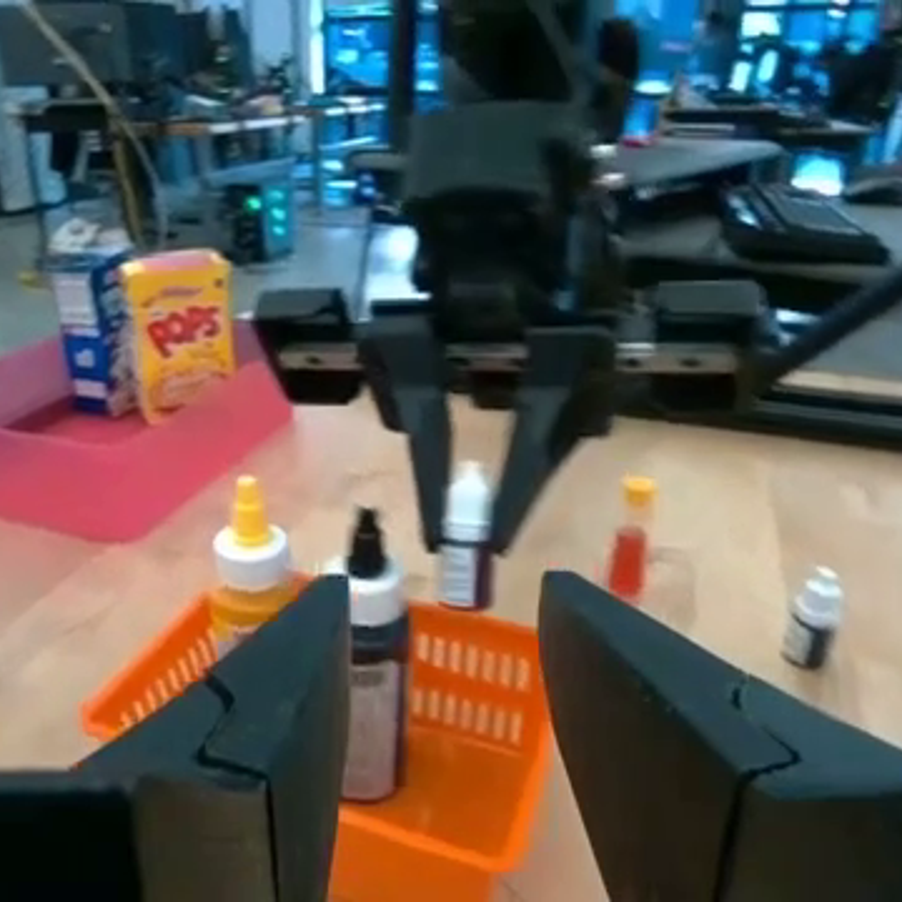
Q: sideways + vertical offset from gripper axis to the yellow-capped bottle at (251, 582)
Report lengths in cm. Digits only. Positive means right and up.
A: (-5.2, -8.7)
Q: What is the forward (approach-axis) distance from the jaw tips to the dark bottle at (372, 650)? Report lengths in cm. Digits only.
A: 14.3
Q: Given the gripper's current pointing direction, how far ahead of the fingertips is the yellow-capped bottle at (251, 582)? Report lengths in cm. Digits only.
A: 16.4
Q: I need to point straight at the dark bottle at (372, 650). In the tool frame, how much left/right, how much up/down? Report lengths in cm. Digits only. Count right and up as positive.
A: (-0.8, -10.1)
